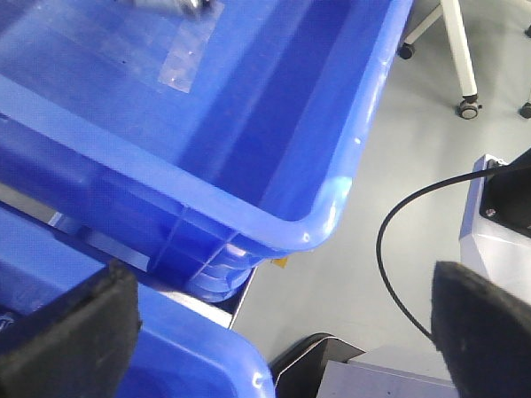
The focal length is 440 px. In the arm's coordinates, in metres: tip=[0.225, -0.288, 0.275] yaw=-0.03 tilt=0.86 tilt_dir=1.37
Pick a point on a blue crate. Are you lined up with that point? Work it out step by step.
Blue crate: pixel (316, 221)
Spot straight below the gripper: (237, 355)
Error right in the picture ≈ 0.033 m
Error up in the picture ≈ 0.063 m
Picture right, in the arm's axes = (cos(yaw), sin(yaw)) = (cos(-0.03), sin(-0.03)) = (1.000, -0.030)
Picture up, in the arm's axes = (-sin(yaw), cos(yaw)) = (0.030, 1.000)
Move = error right × picture right + error up × picture up = 0.033 × (1.000, -0.030) + 0.063 × (0.030, 1.000) = (0.035, 0.062) m
Goal = tip + move = (0.225, -0.288) + (0.035, 0.062) = (0.260, -0.226) m
Distance to move = √(0.035² + 0.062²) = 0.071 m
Lined up (within 0.02 m)? 0.071 ≥ 0.02, so no
